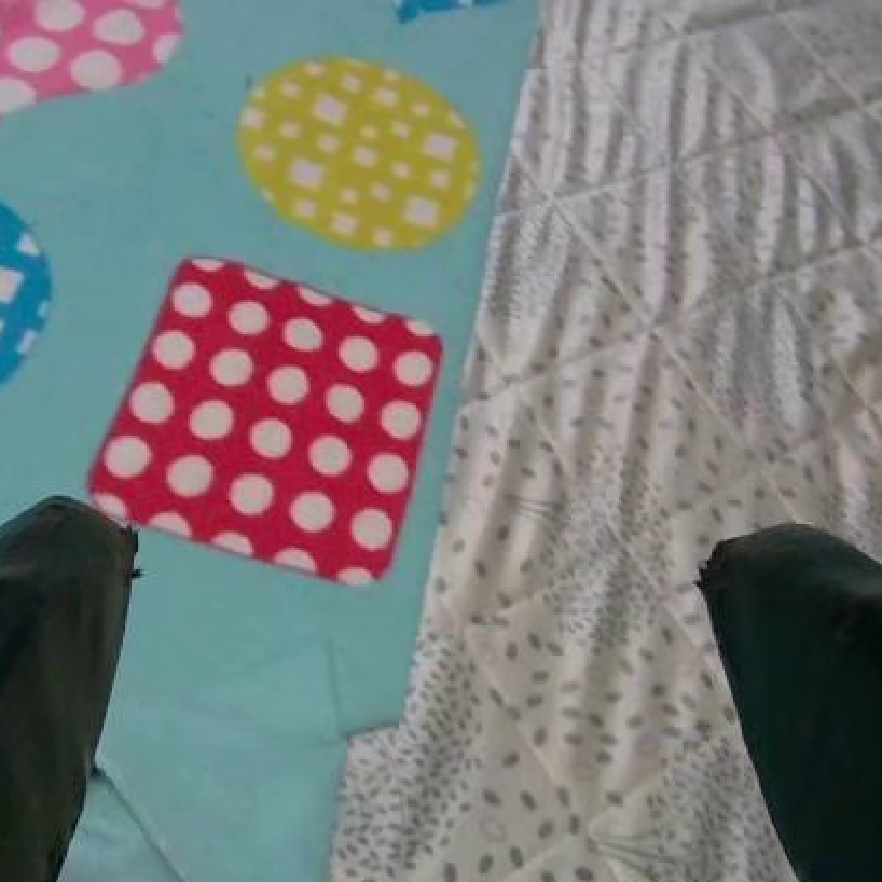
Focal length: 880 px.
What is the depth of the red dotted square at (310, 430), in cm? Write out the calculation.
Physical span ~ 13.3 cm
Edge pixels: (134, 377), (417, 462)
Span in pixels = sqrt((417 - 134)**2 + (462 - 377)**2) = 295 px
Distance = focal length * physical span / span in pixels = 880 * 13.3 / 295 = 39.7 cm
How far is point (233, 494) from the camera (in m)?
0.382
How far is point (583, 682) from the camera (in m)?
0.386
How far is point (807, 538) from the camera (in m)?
0.091
